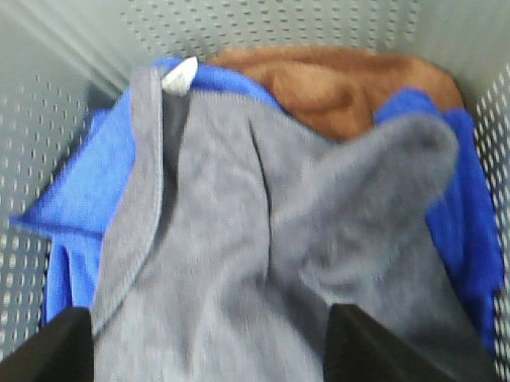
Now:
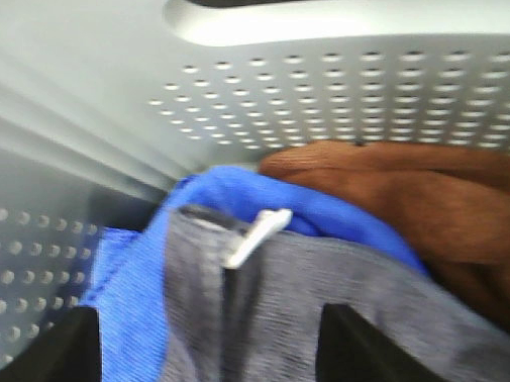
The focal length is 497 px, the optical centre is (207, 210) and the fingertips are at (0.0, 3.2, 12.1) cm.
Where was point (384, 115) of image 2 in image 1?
[258, 27]
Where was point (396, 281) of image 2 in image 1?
[263, 113]
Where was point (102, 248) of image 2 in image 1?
[93, 123]
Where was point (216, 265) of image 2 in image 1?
[158, 90]
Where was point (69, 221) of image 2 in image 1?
[72, 98]
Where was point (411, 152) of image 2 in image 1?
[279, 50]
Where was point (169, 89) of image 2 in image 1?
[130, 3]
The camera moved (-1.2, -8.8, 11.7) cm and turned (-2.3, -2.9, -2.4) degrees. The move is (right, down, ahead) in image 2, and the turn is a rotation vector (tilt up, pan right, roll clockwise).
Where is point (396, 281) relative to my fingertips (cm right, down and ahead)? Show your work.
Same point in image 1: (263, 113)
Lens distortion: small
Corrected for the turn = (263, 113) rotated by (2.3, 2.9, 2.4) degrees = (294, 94)
Shift in y = 94 - 281 = -187 px
Pixels from centre = 94 - 210 = -116 px
Depth = (focal length * move down - pixels from centre * move ahead) / shift = (497 * (-8.8) - (-116) * 11.7) / (-187) = (-4373.6 - (-1357.2)) / (-187) = -3016.4 / (-187) = 16.1 cm
Right of the camera = (x - centre x) * depth / focal length = (396 - 207) * 16.1 / 497 = 6.1 cm
Down from the camera = (y - centre y) * depth / focal length = (281 - 210) * 16.1 / 497 = 2.3 cm
Offset = (right, down, depth) - fingertips = (6.1, 2.3, 16.1) - (0.0, 3.2, 12.1) = (6.1, -0.9, 4.0) cm
Between the fingers? no
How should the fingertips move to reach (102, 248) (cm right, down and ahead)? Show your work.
Same point in image 1: (93, 123)
Lens distortion: small
Corrected for the turn = (93, 123) rotated by (2.3, 2.9, 2.4) degrees = (123, 99)
Shift in y = 99 - 248 = -149 px
Pixels from centre = 99 - 210 = -111 px
Depth = (focal length * move down - pixels from centre * move ahead) / shift = (497 * (-8.8) - (-111) * 11.7) / (-149) = (-4373.6 - (-1298.7)) / (-149) = -3074.9 / (-149) = 20.6 cm
Right of the camera = (x - centre x) * depth / focal length = (102 - 207) * 20.6 / 497 = -4.4 cm
Down from the camera = (y - centre y) * depth / focal length = (248 - 210) * 20.6 / 497 = 1.6 cm
Offset = (right, down, depth) - fingertips = (-4.4, 1.6, 20.6) - (0.0, 3.2, 12.1) = (-4.4, -1.6, 8.5) cm
Between the fingers? no
